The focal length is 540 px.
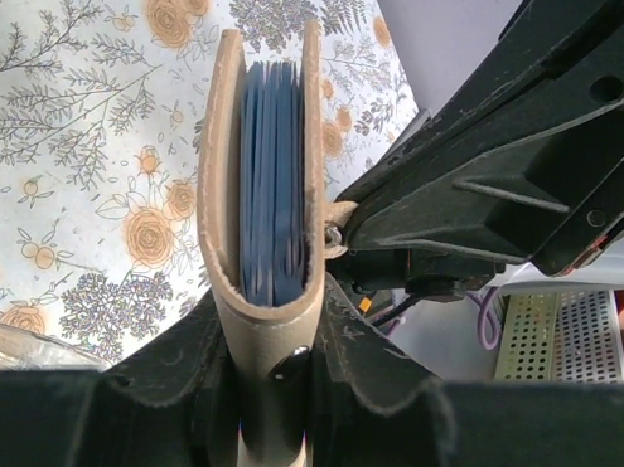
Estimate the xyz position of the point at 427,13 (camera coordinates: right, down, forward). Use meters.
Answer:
(0.152, -0.291, 0.712)

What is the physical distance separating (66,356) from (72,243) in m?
0.068

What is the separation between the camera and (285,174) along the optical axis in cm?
9.3

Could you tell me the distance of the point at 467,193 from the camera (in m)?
0.163

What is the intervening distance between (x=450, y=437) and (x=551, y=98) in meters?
0.139

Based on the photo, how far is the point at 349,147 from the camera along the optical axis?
60.5cm

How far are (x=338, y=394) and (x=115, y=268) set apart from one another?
1.033 feet

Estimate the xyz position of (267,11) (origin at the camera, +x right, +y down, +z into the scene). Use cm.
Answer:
(-4.3, -21.5, 51.5)

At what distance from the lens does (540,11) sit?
0.160 meters

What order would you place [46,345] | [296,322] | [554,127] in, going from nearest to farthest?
[296,322]
[554,127]
[46,345]

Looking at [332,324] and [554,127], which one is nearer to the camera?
[332,324]

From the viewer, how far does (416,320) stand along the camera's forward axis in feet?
2.199

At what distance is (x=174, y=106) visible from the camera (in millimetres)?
406

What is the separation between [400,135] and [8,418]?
70.4cm

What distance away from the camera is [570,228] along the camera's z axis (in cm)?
18.1

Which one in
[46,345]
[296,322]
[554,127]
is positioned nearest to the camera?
[296,322]

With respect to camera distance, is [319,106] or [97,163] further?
[97,163]

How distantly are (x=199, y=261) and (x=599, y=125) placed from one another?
30.4 centimetres

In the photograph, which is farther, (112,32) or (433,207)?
(112,32)

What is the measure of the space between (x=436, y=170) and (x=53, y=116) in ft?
0.882

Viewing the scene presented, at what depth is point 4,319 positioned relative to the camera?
291 millimetres

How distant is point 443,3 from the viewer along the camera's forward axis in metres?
0.697

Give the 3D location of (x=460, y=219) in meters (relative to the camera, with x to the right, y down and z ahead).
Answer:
(0.046, -0.004, 0.171)
